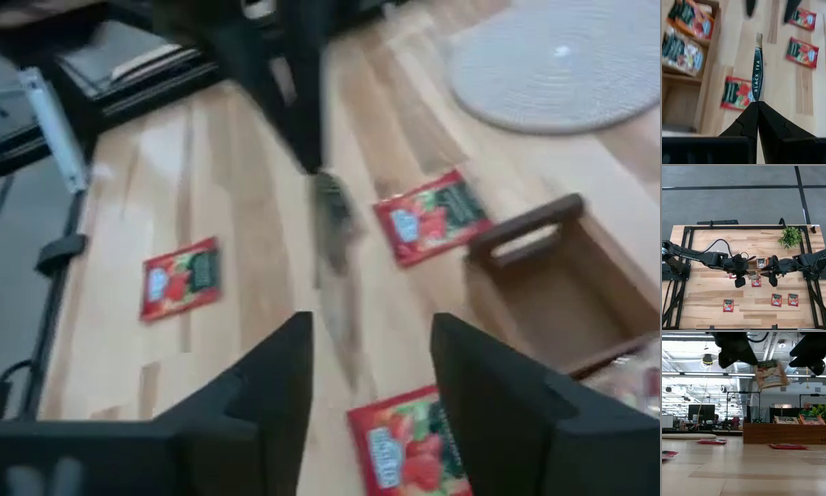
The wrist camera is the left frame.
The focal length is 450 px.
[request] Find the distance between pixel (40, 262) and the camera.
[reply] 467mm
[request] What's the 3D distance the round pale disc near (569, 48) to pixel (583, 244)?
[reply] 235mm
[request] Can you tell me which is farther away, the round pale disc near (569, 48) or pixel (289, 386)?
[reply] The round pale disc near (569, 48)
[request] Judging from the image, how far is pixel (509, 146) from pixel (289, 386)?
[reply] 347mm
